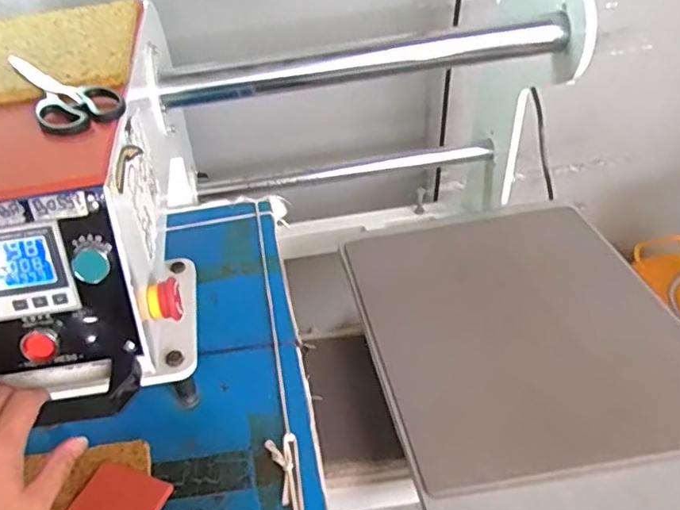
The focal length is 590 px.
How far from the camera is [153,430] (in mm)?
623

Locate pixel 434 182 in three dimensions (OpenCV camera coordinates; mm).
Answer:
(210, -163, 1389)

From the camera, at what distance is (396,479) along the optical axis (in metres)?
0.783

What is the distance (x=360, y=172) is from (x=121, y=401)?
0.757 metres

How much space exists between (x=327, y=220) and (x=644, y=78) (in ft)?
2.499

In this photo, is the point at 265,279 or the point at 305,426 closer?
the point at 305,426

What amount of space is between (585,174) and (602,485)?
3.278 ft

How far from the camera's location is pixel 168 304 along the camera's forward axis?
498 mm

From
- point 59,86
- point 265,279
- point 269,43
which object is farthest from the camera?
point 269,43

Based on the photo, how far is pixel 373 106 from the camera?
1.365 m

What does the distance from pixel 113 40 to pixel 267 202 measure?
1.311 feet

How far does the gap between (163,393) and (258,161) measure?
0.777 metres

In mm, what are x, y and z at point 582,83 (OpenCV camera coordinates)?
(508, -362, 1334)

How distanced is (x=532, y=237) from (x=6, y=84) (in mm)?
735

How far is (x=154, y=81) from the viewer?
0.748m

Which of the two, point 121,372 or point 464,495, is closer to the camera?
point 121,372

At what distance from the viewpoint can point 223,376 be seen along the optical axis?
0.670 meters

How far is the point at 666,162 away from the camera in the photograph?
156.9 centimetres

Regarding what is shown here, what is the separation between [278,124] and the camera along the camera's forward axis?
4.184ft

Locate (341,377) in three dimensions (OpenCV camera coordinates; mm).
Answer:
(0, 189, 901)

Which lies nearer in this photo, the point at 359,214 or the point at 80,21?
the point at 80,21

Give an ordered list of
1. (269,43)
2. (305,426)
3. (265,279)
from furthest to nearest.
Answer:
(269,43) > (265,279) > (305,426)

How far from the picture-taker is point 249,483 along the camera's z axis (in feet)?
1.863
